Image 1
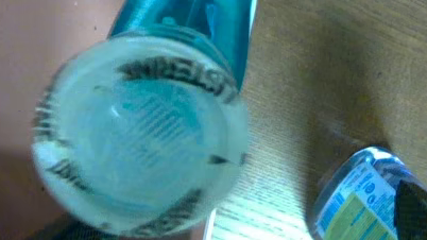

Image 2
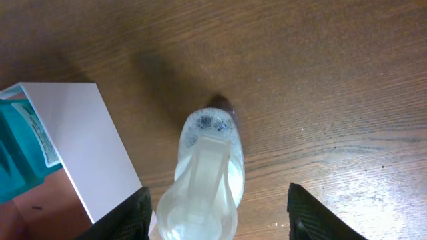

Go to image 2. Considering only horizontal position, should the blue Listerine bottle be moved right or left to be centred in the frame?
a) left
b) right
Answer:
b
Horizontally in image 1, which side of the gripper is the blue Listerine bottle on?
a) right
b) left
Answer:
b
